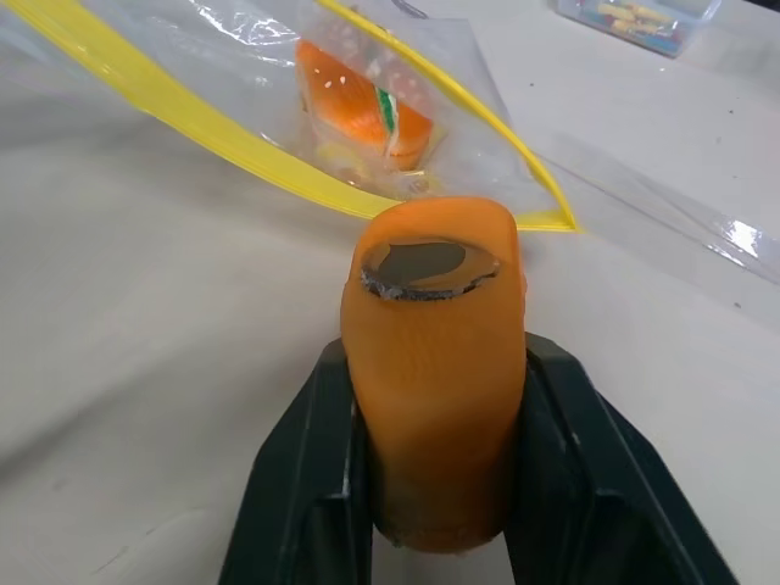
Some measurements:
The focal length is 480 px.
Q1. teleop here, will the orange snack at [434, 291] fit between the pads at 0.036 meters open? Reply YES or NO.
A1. YES

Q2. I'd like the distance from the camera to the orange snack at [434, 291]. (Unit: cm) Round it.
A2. I'd estimate 6 centimeters.

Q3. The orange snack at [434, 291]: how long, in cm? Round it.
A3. 6 centimeters.

